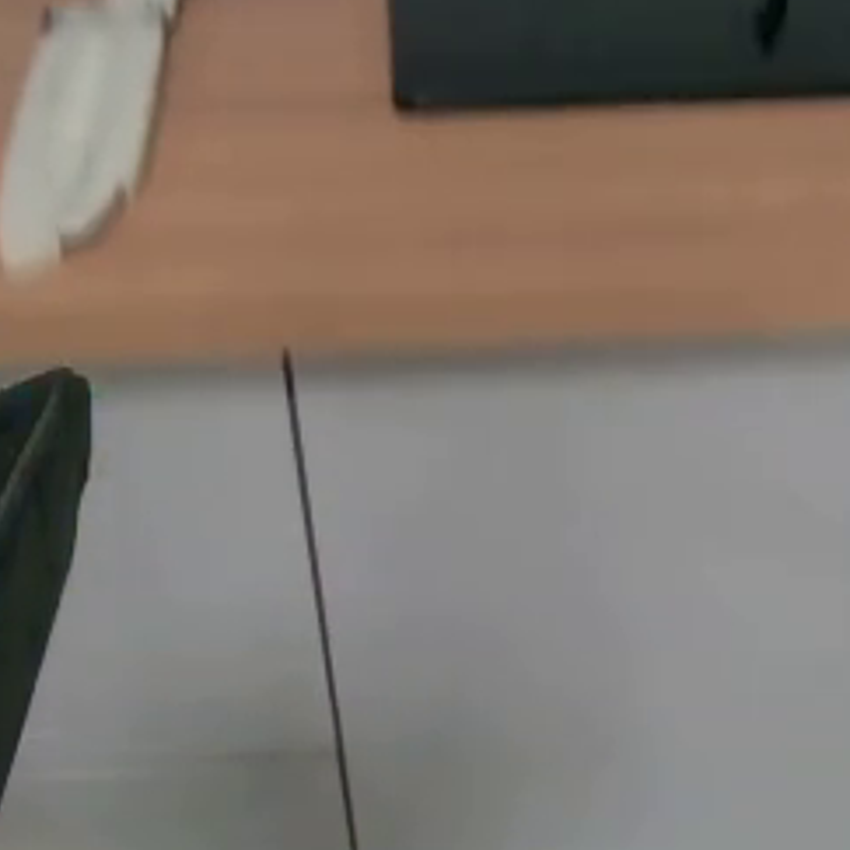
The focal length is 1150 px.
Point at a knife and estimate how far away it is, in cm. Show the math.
Position in the image: (92, 99)
Endpoints: (30, 62), (158, 96)
Size in pixels = sqrt((158 - 30)^2 + (96 - 62)^2) = 132 px
Real size ≈ 3.7 cm
Depth = focal length * real size / size in pixels = 1150 * 3.7 / 132 = 32.2 cm
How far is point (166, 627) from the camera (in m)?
0.39
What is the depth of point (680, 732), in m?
0.46
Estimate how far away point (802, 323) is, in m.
0.28
